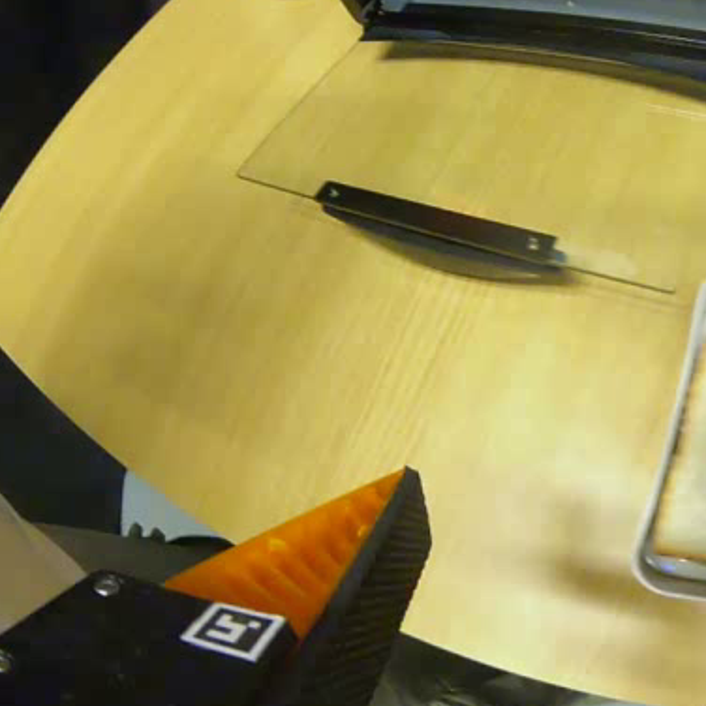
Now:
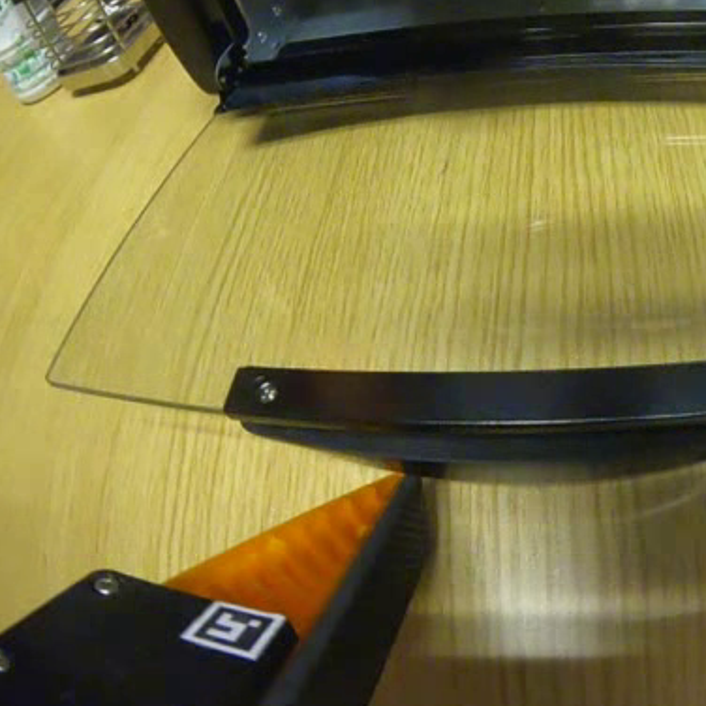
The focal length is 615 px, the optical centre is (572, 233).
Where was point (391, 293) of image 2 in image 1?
[417, 158]
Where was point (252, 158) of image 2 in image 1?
[380, 67]
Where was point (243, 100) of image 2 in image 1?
[376, 33]
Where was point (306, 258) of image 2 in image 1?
[386, 131]
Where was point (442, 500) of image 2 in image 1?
[390, 257]
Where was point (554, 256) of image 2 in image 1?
[503, 156]
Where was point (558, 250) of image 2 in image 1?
[507, 154]
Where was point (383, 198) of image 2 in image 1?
[438, 106]
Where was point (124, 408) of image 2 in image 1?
[265, 190]
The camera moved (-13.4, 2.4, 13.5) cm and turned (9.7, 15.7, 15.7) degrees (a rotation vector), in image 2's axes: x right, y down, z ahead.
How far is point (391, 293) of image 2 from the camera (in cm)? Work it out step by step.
Same point in image 1: (417, 158)
Lens distortion: too large to triangulate
Estimated depth: about 19.3 cm
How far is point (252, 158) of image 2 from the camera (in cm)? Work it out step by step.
Same point in image 1: (380, 67)
Lens distortion: too large to triangulate
Estimated depth: about 24.2 cm
